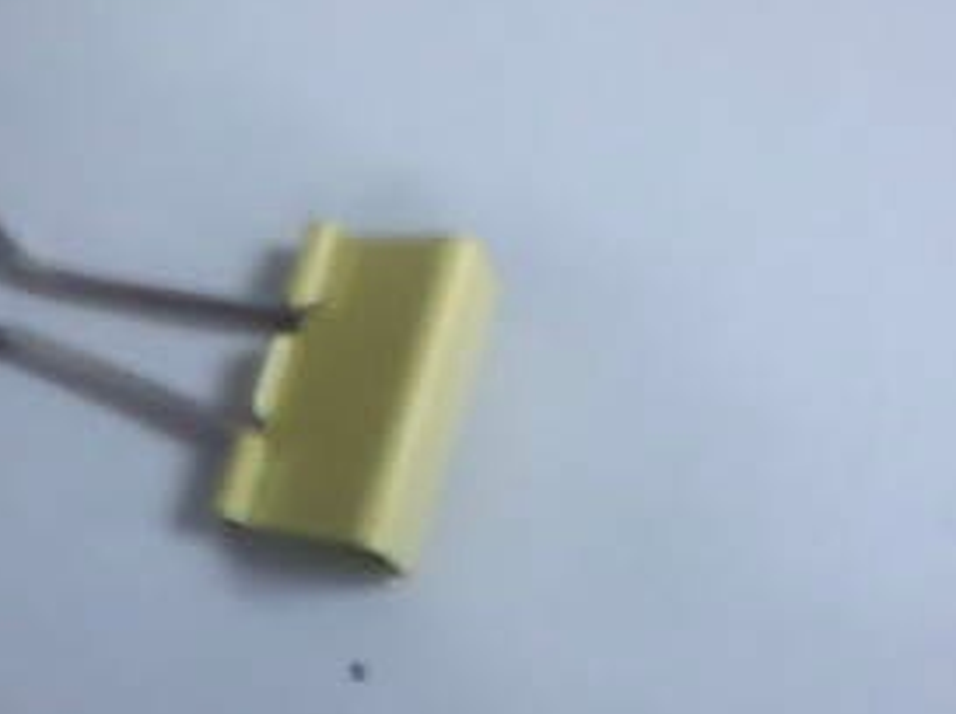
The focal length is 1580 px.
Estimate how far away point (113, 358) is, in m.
0.13
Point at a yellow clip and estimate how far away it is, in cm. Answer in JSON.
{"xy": [358, 393], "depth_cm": 12.2}
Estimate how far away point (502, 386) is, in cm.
13.1
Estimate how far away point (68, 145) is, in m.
0.13
